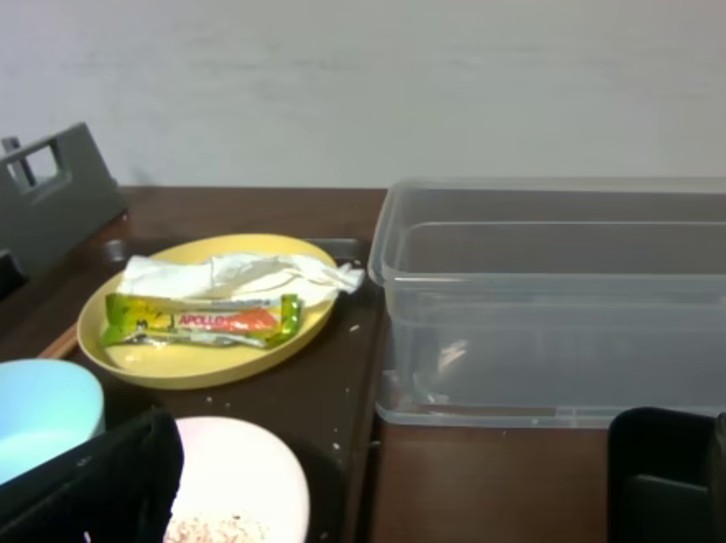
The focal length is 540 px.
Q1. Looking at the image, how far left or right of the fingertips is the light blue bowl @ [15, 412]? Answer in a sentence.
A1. Centering the tool tip on the light blue bowl calls for a sideways translation of 236 mm to the left.

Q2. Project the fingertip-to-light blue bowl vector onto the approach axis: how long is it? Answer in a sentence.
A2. The forward offset of the light blue bowl from the gripper's fingertips along the tool axis is 161 mm.

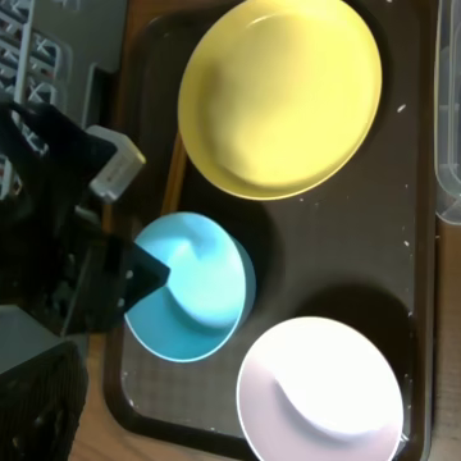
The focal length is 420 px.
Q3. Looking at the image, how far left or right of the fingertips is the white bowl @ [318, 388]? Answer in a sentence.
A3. Centering the tool tip on the white bowl @ [318, 388] calls for a sideways translation of 27 mm to the right.

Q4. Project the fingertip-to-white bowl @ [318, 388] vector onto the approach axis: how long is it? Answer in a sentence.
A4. The forward offset of the white bowl @ [318, 388] from the gripper's fingertips along the tool axis is 171 mm.

